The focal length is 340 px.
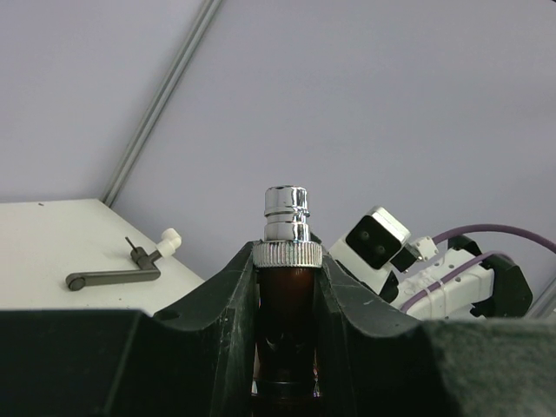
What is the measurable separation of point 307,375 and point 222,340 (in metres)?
0.06

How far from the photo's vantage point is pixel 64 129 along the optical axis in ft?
2.28

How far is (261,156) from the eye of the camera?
2.791ft

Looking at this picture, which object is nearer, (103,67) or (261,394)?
(261,394)

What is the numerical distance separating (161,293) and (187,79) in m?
0.55

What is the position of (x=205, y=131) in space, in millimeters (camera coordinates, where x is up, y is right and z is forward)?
(201, -200, 881)

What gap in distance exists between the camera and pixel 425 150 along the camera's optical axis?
0.76 meters

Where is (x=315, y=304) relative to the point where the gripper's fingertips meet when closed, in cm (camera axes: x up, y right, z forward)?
(-1.2, 1.0, -3.9)

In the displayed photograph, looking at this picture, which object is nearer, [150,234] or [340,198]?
[340,198]

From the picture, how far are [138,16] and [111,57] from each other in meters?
0.10

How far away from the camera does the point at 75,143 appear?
74.3 centimetres

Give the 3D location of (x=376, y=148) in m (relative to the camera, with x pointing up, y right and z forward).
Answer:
(0.141, 0.218, 0.787)

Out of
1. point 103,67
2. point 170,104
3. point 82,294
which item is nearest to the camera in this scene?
point 82,294

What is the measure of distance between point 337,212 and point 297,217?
27.92 inches

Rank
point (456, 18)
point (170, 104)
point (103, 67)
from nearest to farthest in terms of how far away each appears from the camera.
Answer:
point (103, 67)
point (456, 18)
point (170, 104)

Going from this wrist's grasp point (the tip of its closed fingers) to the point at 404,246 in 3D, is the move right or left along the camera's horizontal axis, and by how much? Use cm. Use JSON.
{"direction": "right", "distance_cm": 10.3}

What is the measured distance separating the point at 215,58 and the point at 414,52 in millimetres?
484

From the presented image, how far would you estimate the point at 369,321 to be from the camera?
70 mm

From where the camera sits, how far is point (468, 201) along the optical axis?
74.9cm

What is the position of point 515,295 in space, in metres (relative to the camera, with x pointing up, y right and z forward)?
(-0.115, 0.308, 0.443)

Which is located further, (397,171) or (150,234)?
(150,234)

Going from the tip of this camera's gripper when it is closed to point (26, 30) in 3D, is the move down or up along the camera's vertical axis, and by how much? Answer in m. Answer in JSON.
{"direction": "up", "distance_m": 0.298}

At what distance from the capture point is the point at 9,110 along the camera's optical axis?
0.58 m

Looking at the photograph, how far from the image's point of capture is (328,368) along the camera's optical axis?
80 millimetres

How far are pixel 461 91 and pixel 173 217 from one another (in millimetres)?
764

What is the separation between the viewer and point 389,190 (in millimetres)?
785

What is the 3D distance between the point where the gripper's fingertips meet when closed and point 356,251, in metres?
0.16
